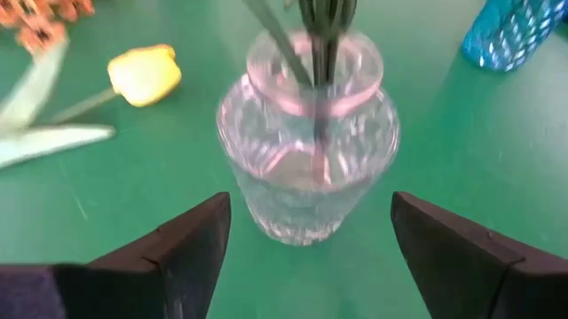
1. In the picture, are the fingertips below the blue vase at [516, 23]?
Yes.
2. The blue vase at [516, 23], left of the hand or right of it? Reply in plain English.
Confirmed: right.
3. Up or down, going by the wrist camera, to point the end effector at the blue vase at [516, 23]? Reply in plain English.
Up, as the camera sees it.
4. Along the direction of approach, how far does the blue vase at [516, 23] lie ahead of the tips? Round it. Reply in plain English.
Approximately 14 centimeters.
